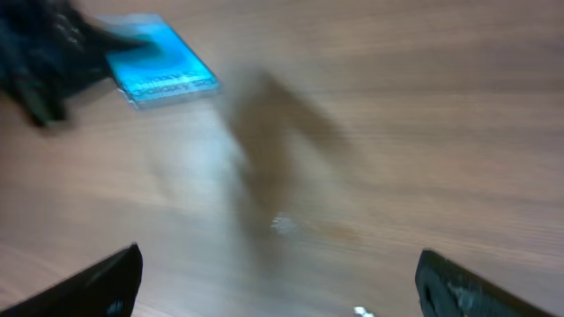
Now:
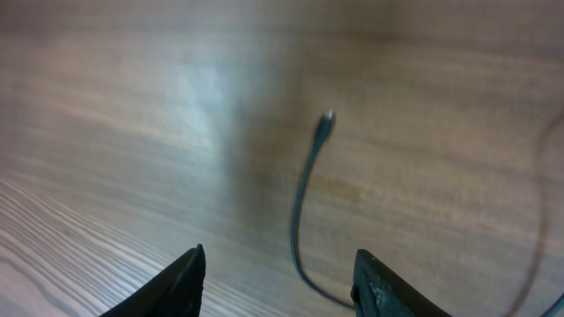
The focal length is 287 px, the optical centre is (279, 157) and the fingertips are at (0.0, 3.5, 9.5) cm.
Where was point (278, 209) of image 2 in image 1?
[280, 257]
